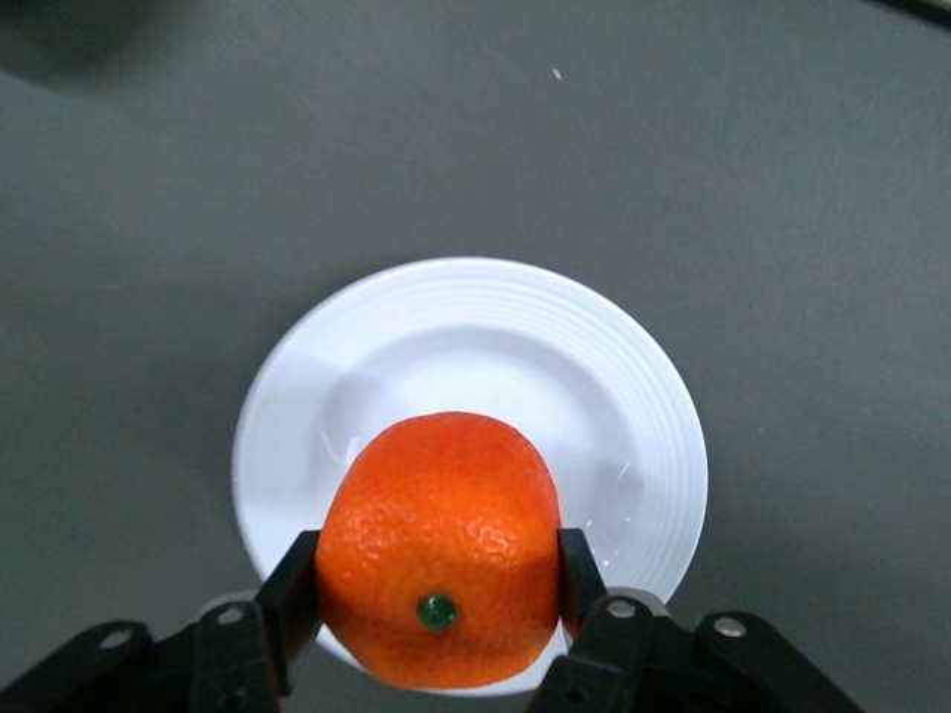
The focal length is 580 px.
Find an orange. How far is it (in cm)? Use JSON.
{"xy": [437, 548], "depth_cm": 12.9}
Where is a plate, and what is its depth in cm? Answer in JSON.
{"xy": [507, 340], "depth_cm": 27.3}
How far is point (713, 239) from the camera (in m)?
0.28
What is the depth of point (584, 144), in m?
0.27
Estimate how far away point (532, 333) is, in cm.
26.9
